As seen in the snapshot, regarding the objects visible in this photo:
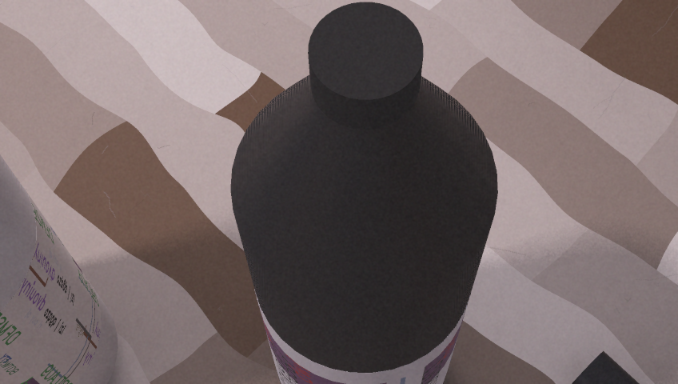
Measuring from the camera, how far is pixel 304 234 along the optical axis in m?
0.305

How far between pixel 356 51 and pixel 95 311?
0.954 feet

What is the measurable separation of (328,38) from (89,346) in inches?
11.36

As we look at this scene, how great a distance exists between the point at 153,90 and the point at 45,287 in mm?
218

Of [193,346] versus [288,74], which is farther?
[288,74]

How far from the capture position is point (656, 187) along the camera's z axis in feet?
1.928

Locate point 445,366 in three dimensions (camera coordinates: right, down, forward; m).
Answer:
(0.048, 0.078, 0.456)

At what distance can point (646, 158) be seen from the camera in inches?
23.45

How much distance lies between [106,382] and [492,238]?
0.227 m

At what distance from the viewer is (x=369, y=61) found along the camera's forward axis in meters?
0.262

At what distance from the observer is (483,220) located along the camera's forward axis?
1.059 ft

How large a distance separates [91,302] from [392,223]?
0.250m

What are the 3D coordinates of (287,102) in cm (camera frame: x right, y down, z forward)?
(-1.6, -2.7, 30.7)

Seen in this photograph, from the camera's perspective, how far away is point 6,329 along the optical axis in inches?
16.25

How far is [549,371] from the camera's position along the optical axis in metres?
0.543

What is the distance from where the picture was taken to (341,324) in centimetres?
33.4

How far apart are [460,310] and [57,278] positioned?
0.180m

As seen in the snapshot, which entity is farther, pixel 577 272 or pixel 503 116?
pixel 503 116

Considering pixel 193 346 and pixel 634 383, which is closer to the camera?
pixel 634 383

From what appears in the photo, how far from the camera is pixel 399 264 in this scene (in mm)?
307

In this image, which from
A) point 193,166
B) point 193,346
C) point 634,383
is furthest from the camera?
point 193,166

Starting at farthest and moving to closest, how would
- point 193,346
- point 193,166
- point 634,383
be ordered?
point 193,166
point 193,346
point 634,383

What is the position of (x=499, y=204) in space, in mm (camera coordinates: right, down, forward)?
(92, 7, 585)
